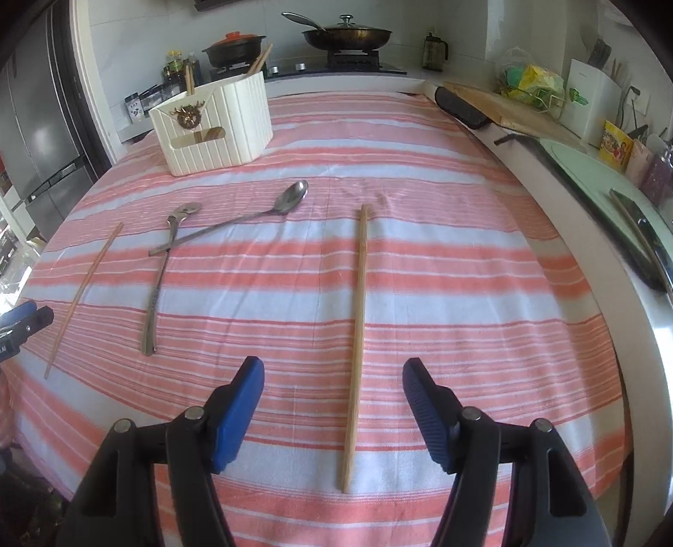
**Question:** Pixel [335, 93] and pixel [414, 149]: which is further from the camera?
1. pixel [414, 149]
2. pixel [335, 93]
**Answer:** 2

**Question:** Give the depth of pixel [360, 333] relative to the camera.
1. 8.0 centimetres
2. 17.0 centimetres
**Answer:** 2

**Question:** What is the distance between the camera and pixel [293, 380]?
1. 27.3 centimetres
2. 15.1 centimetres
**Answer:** 2

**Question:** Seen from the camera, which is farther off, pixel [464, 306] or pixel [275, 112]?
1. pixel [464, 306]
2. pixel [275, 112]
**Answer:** 2

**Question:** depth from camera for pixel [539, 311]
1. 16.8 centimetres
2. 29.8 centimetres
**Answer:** 1

